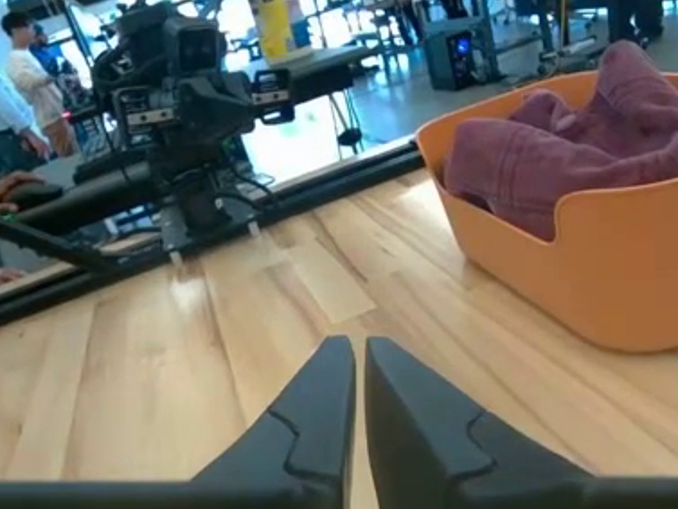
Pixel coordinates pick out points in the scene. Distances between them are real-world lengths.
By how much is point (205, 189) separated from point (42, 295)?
25.4 cm

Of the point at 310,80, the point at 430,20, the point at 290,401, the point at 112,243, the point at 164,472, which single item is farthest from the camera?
the point at 430,20

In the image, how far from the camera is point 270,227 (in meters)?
0.774

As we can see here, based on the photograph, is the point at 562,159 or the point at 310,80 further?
the point at 310,80

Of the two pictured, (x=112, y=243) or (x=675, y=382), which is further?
(x=112, y=243)

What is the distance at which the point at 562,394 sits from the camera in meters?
0.360

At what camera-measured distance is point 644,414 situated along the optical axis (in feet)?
1.084

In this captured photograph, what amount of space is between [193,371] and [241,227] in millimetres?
304

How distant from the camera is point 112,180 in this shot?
1044 mm

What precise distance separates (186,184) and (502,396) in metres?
0.512

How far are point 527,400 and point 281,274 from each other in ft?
1.075

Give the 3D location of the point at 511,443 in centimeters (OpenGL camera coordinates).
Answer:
(2.0, -2.2, -6.7)

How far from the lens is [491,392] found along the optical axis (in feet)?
1.239

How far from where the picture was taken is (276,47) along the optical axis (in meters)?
1.172

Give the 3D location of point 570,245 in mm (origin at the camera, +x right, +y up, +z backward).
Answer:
(137, 5, -355)

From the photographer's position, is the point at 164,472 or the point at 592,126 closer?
the point at 164,472

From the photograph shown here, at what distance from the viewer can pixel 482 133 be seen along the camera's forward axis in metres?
0.439

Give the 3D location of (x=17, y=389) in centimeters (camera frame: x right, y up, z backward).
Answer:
(-31.5, -13.2, -54.9)

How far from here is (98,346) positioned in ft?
1.929

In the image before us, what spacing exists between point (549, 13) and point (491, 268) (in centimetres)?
464.5

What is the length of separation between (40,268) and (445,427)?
0.921m

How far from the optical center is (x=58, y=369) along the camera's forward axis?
0.566m

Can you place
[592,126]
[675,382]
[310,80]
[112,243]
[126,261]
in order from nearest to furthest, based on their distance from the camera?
[675,382]
[592,126]
[126,261]
[112,243]
[310,80]
